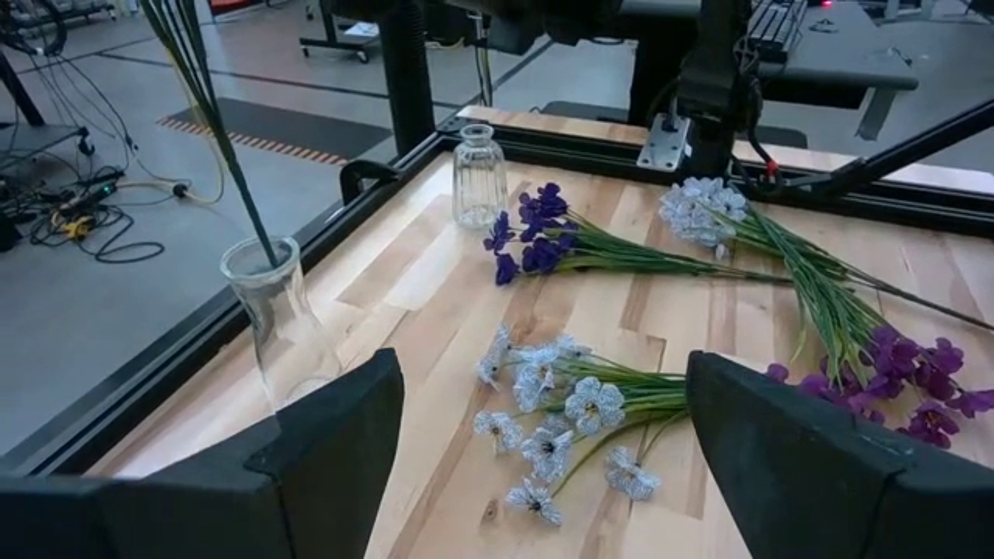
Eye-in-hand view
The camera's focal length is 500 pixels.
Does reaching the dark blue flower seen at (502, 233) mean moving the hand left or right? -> Left, that's it.
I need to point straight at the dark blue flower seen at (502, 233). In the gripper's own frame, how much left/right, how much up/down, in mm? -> You'd move 11 millimetres to the left and 71 millimetres down.
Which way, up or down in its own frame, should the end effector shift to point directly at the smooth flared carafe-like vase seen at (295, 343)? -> The gripper should go down.
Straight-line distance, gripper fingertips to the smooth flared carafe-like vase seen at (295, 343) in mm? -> Close to 272 millimetres.
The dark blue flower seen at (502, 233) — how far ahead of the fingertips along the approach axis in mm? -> About 403 millimetres.
